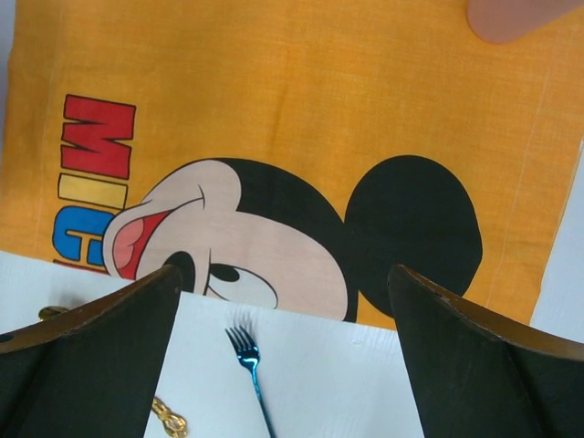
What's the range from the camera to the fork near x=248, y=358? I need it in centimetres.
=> 38 centimetres.
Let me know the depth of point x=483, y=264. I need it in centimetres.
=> 35 centimetres.
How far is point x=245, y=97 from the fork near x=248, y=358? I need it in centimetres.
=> 27 centimetres.
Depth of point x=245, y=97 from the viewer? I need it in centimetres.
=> 35 centimetres.
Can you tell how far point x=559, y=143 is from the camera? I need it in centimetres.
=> 33 centimetres.
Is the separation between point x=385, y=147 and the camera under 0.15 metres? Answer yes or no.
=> No.
